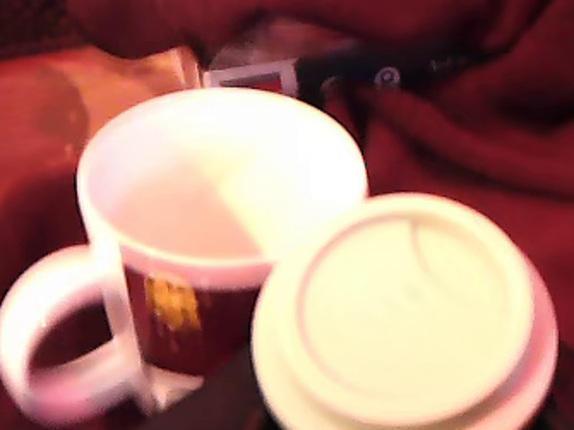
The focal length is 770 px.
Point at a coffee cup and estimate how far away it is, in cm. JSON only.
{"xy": [203, 182], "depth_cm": 26.2}
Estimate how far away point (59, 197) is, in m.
0.288
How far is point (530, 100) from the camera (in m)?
0.356
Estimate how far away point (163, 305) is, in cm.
20.3
